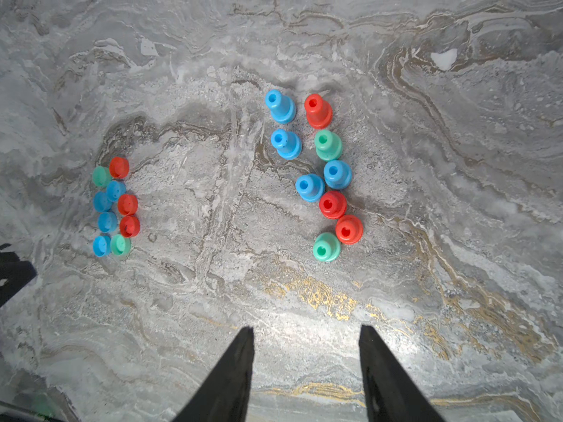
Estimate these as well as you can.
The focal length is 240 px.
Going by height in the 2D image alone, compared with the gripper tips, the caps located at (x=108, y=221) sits higher.
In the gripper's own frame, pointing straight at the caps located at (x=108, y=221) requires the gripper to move down.
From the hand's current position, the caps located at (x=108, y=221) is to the left.
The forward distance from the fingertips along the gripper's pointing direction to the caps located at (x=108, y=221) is 21.1 cm.
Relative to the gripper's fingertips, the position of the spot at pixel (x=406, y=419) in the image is lower.
